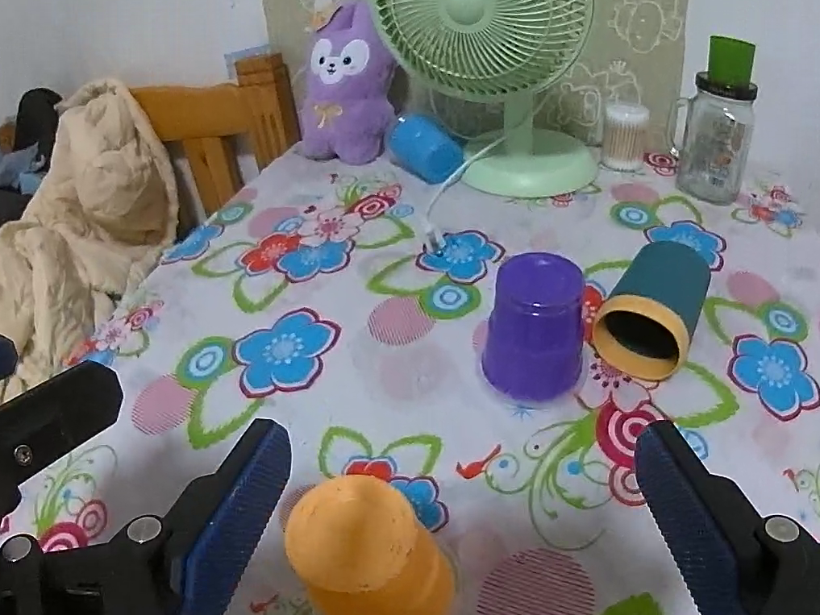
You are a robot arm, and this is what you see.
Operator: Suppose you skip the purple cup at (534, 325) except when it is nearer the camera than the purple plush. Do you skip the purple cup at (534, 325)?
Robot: no
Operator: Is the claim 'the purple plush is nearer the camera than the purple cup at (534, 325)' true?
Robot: no
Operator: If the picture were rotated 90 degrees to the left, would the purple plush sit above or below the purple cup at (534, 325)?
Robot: below
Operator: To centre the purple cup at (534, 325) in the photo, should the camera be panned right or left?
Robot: right
